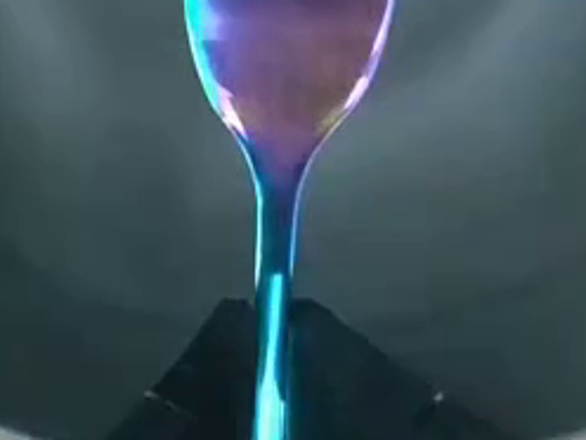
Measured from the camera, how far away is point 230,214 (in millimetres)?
138

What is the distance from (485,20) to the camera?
0.136 metres

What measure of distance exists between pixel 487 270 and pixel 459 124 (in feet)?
0.087

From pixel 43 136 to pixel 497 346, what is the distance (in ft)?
0.265

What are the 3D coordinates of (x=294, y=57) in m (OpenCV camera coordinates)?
(0.000, -0.021, 0.098)

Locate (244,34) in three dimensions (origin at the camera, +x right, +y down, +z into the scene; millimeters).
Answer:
(-6, -24, 97)

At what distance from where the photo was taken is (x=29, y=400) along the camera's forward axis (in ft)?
0.372

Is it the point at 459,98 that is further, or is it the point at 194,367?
the point at 459,98

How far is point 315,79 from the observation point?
0.324ft

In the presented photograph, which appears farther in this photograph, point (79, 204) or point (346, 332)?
point (79, 204)

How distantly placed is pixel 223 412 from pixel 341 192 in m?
0.072

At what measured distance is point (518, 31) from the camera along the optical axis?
13.4 cm

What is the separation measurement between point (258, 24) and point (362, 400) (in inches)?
1.91

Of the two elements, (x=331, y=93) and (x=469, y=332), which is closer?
(x=331, y=93)

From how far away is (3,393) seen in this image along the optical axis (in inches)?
4.40

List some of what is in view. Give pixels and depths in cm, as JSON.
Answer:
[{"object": "iridescent blue fork", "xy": [275, 36], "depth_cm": 9.7}]

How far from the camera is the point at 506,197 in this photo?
0.131 metres

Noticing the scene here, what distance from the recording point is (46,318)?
12.1cm
